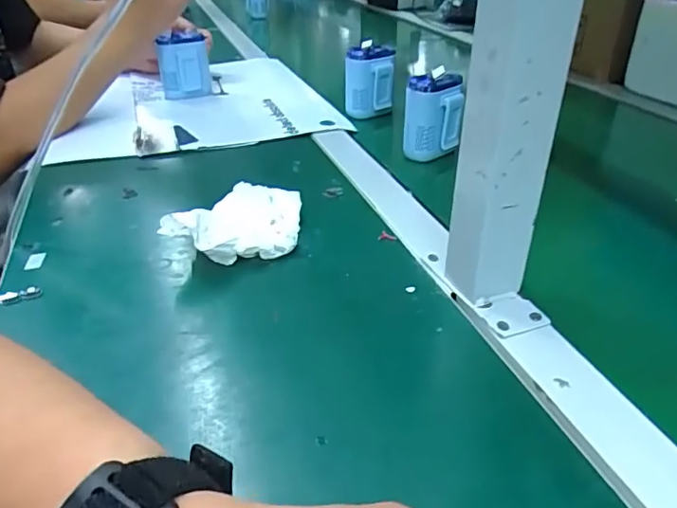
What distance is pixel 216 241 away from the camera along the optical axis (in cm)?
38.9

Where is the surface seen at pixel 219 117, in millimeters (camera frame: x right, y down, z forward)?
(-163, -187, 730)

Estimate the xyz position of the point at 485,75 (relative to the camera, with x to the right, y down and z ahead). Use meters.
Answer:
(0.079, -0.095, 0.284)

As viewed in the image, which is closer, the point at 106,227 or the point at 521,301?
the point at 521,301

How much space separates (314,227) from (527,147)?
0.660ft

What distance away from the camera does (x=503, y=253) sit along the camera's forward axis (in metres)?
0.340

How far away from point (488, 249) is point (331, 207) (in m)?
0.181

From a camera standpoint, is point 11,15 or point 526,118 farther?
point 11,15

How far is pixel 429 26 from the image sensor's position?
1375 millimetres

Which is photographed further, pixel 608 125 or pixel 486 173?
pixel 608 125

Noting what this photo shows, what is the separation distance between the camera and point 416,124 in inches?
21.73

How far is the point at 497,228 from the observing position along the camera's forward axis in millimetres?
328

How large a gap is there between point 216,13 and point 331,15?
368 mm

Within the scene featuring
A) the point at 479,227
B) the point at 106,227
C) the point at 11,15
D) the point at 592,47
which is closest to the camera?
the point at 479,227

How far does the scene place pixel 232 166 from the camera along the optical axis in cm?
59.6

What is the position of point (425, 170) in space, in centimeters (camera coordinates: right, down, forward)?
(9.4, -9.1, 58.0)

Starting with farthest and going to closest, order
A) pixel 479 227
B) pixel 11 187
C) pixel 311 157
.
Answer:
pixel 11 187 > pixel 311 157 > pixel 479 227

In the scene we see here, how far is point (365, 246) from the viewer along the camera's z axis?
41.9cm

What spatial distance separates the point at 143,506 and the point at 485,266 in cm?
24.4

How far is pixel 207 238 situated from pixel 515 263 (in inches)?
8.49

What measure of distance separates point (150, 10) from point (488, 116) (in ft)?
1.693

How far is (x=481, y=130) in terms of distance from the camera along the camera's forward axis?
0.995 ft

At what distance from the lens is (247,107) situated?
75.9 centimetres
